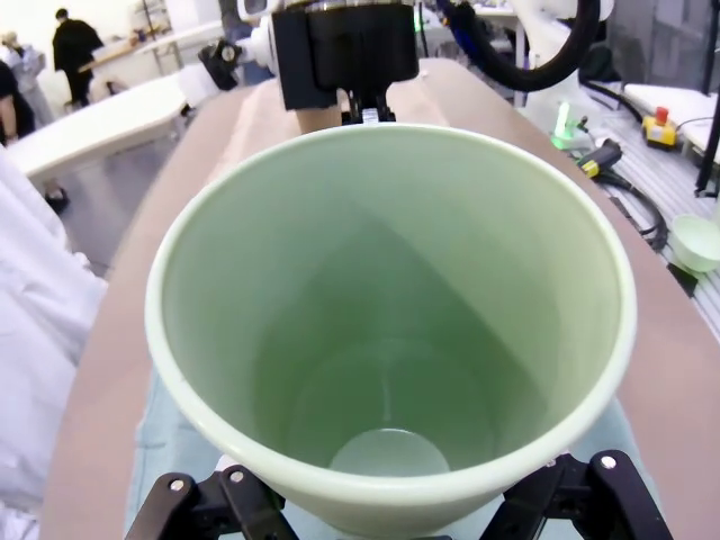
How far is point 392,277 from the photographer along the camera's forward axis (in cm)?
14.0

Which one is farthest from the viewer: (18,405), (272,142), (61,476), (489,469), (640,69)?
(640,69)

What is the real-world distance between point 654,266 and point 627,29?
3643mm

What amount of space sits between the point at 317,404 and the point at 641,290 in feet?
1.049

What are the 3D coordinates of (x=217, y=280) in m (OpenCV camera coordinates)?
(-0.036, 0.001, 0.101)

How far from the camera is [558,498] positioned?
83 millimetres

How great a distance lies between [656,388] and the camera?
0.245 metres

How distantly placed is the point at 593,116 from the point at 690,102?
0.464 metres

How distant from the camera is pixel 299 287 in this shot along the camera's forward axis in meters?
0.131

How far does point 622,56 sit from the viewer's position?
2.699 m

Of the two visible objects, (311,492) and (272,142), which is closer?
(311,492)

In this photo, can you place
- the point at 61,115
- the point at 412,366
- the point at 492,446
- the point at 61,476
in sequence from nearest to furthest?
the point at 492,446, the point at 412,366, the point at 61,476, the point at 61,115

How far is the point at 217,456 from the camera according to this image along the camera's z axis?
0.245 meters

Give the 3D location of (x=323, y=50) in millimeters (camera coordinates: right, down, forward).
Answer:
(-21, -132, 214)

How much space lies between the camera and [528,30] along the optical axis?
71.1 cm

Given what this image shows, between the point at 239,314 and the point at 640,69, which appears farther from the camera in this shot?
the point at 640,69

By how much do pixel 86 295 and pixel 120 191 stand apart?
251.1 centimetres

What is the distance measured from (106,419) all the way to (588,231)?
1.181ft

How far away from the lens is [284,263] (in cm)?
12.2

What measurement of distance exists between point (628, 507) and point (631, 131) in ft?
3.630

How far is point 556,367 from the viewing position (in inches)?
3.92

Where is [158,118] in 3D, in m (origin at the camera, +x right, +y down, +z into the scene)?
(-0.513, -0.399, 0.900)
